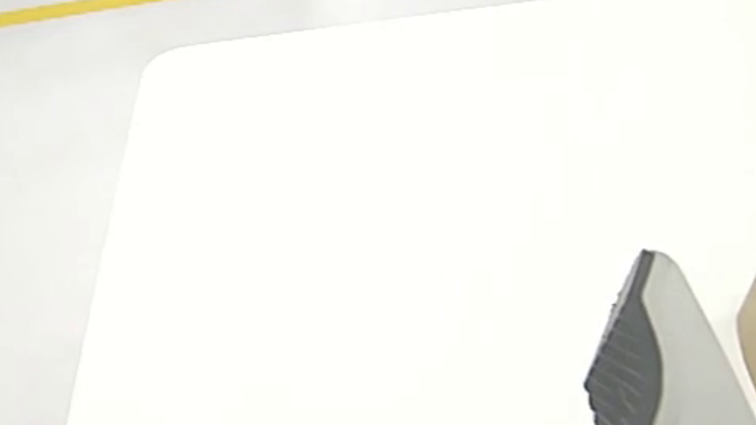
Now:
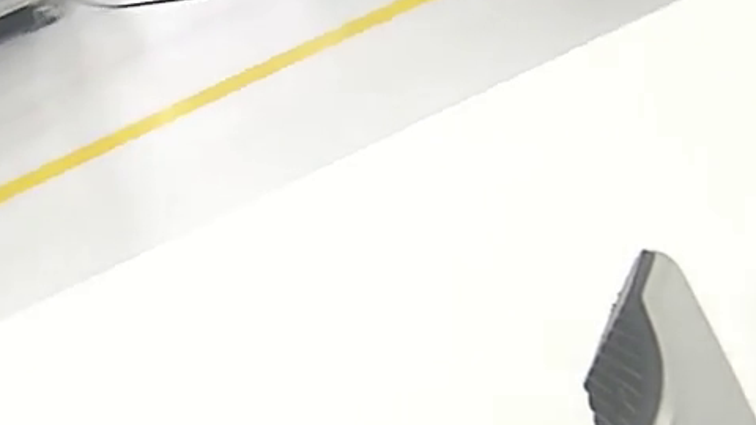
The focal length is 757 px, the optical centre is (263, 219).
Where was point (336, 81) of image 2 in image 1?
out of view
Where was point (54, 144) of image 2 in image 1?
out of view
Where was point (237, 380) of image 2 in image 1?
[539, 150]
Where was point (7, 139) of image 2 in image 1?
out of view
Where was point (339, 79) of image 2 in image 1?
out of view
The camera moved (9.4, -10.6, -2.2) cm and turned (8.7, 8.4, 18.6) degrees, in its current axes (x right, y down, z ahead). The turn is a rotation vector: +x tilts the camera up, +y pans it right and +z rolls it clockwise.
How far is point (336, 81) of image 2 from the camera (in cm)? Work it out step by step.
Match in image 1: out of view, so can't triangulate
Estimated depth ≈ 203.1 cm
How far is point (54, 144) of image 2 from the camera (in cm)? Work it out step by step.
Match in image 1: out of view, so can't triangulate
Estimated depth ≈ 226.6 cm
